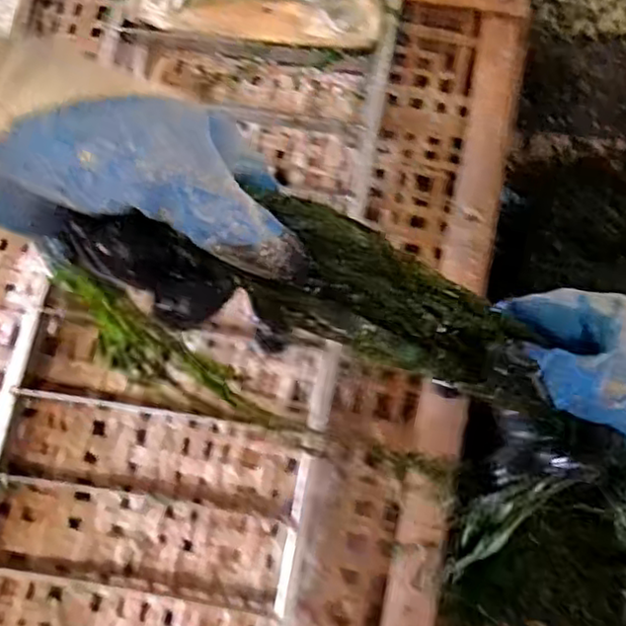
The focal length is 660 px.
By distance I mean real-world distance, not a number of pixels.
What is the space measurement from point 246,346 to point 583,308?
304 mm

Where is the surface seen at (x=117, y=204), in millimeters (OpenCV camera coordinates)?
(-67, -38, 232)

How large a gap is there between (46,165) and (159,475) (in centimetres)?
35.0

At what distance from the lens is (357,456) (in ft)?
1.709

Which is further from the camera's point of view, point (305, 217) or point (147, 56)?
point (147, 56)

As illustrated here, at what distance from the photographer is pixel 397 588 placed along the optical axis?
0.492 meters

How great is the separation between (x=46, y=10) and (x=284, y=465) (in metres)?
0.474

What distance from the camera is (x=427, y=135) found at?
570 millimetres

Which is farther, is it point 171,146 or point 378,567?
point 378,567

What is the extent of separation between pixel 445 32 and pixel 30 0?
1.255 ft

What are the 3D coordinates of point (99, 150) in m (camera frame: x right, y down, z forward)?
(-0.071, -0.054, 0.223)

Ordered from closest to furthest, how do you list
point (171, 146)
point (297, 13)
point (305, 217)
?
point (171, 146), point (305, 217), point (297, 13)

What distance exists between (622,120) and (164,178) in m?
0.711

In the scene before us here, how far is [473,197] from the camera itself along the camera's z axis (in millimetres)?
543

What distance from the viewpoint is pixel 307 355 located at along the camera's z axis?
1.756 ft

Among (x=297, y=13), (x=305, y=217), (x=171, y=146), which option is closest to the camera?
(x=171, y=146)

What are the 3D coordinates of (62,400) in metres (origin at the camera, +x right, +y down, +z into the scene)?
(-0.196, 0.067, 0.545)

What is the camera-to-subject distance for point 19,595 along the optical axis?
523mm

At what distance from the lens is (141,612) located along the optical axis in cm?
51.7

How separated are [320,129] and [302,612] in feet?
1.246

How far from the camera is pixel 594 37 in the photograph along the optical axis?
83.6cm

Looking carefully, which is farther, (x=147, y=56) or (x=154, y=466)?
(x=147, y=56)

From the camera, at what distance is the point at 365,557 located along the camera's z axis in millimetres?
504
